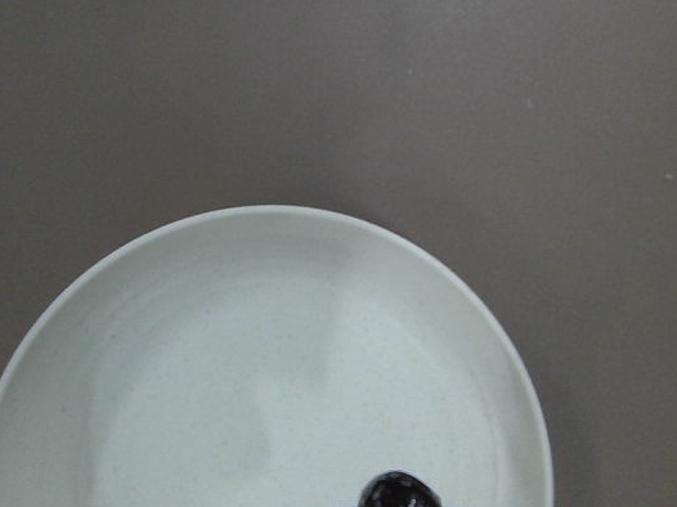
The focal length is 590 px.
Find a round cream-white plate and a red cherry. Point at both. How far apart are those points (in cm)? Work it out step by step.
Round cream-white plate: pixel (192, 400), depth ≈ 22.8 cm
Red cherry: pixel (399, 501), depth ≈ 13.8 cm
Gap in the image plane ≈ 7.2 cm
Depth gap = 22.8 − 13.8 = 9.0 cm
Distance = √(gap in the image plane² + depth gap²) = √(7.2² + 9.0²) = 11.5 cm
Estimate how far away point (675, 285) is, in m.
0.25
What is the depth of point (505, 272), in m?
0.25
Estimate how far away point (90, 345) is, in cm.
21.9
